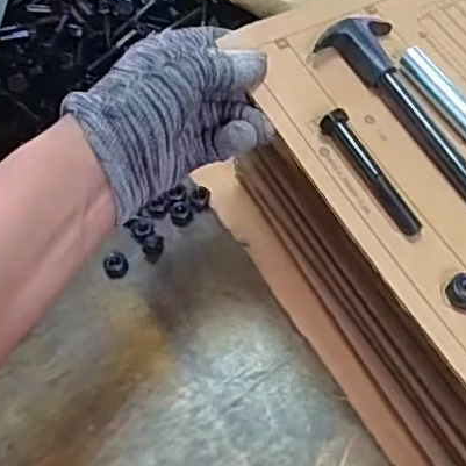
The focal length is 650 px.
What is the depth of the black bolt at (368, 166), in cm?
33.6
